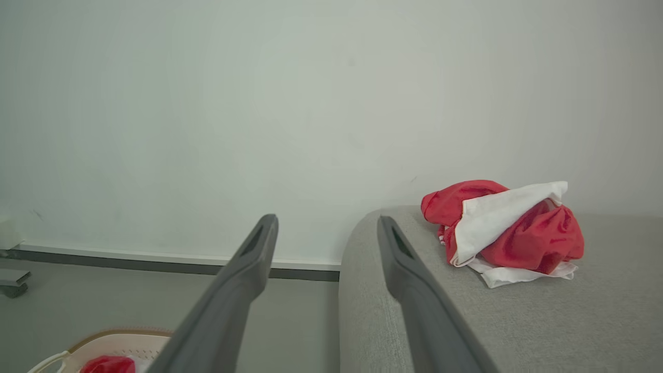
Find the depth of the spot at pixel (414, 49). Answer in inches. The depth is 19.9 inches.
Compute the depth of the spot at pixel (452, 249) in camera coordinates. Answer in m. Roughly 0.332 metres from the viewpoint.
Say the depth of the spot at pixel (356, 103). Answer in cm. About 55.4 centimetres.
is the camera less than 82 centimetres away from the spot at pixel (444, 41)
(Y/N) Y.
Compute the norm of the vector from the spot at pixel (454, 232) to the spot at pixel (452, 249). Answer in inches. Approximately 1.0 inches.
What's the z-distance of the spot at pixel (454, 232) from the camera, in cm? Roughly 33.9 centimetres.
